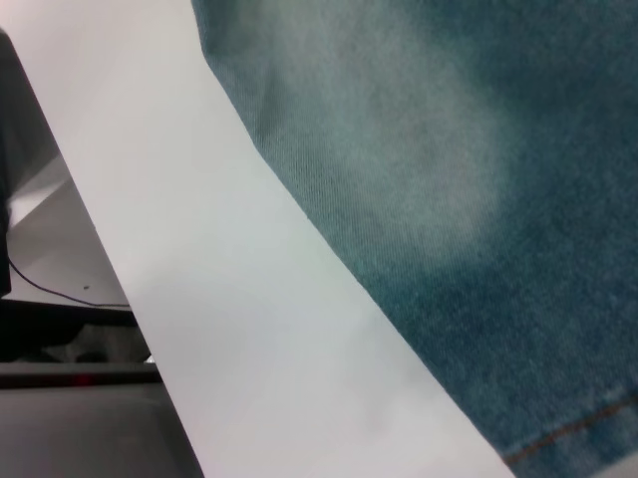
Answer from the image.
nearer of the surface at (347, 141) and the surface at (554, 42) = the surface at (554, 42)
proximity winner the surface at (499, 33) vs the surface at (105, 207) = the surface at (499, 33)
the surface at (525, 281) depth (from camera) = 202 mm
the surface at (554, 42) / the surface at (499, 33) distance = 21 mm
